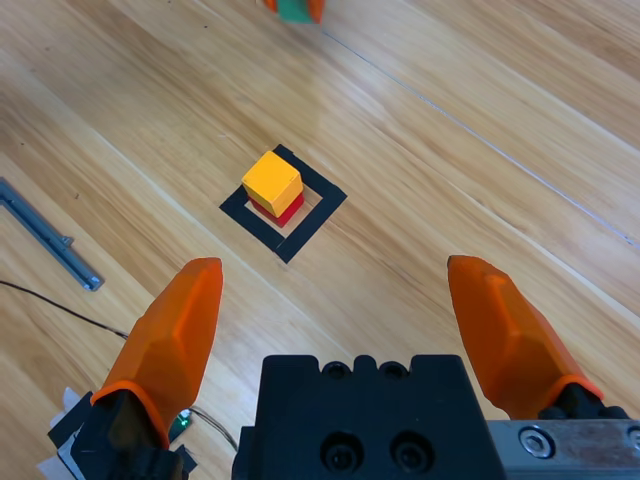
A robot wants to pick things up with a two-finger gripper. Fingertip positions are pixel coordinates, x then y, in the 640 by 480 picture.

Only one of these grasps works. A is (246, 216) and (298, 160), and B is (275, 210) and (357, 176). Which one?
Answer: A

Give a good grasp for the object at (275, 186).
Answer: [[245, 165], [305, 214]]

